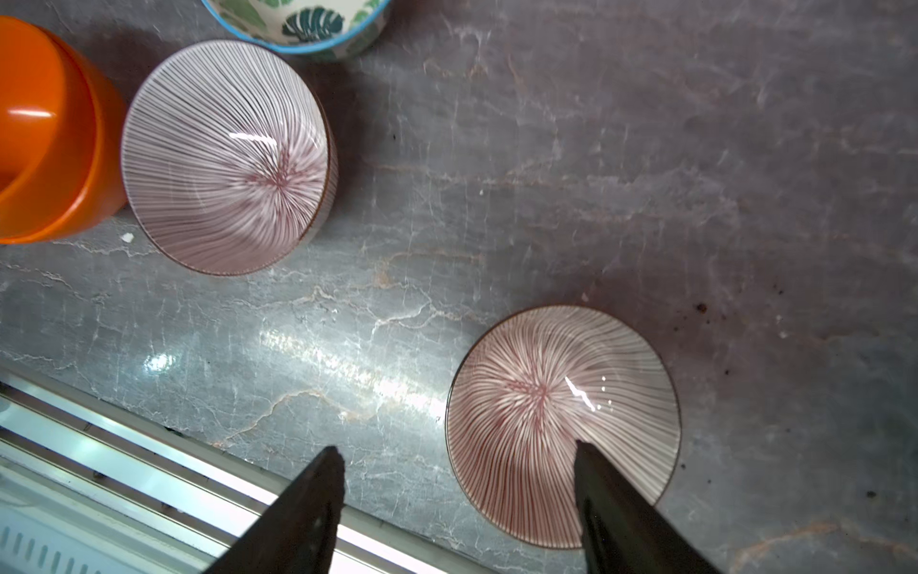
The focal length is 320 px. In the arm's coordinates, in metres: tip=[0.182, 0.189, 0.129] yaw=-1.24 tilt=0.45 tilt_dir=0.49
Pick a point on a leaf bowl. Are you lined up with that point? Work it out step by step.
Leaf bowl: pixel (326, 27)
Going straight down, the gripper lands at: (465, 384)
Gap right in the image ≈ -0.093 m
Gap up in the image ≈ 0.201 m
Image right, in the arm's axes = (cos(yaw), sin(yaw)) = (cos(-1.24), sin(-1.24)) = (0.325, -0.946)
Image up, in the arm's axes = (-sin(yaw), cos(yaw)) = (0.946, 0.325)
Move = gap right × image right + gap up × image up = -0.093 × (0.325, -0.946) + 0.201 × (0.946, 0.325) = (0.160, 0.153) m
Target = tip + move = (0.182, 0.189) + (0.160, 0.153) = (0.342, 0.342) m
Length of the move = √(0.160² + 0.153²) = 0.221 m
Lined up (within 0.02 m)? 0.221 ≥ 0.02, so no
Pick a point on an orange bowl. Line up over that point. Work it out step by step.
Orange bowl: pixel (100, 200)
Going straight down, the gripper lands at: (465, 384)
Gap right in the image ≈ -0.202 m
Gap up in the image ≈ 0.088 m
Image right, in the arm's axes = (cos(yaw), sin(yaw)) = (cos(-1.24), sin(-1.24)) = (0.325, -0.946)
Image up, in the arm's axes = (-sin(yaw), cos(yaw)) = (0.946, 0.325)
Move = gap right × image right + gap up × image up = -0.202 × (0.325, -0.946) + 0.088 × (0.946, 0.325) = (0.018, 0.220) m
Target = tip + move = (0.182, 0.189) + (0.018, 0.220) = (0.200, 0.409) m
Length of the move = √(0.018² + 0.220²) = 0.221 m
Lined up before the move (within 0.02 m)? 0.221 ≥ 0.02, so no
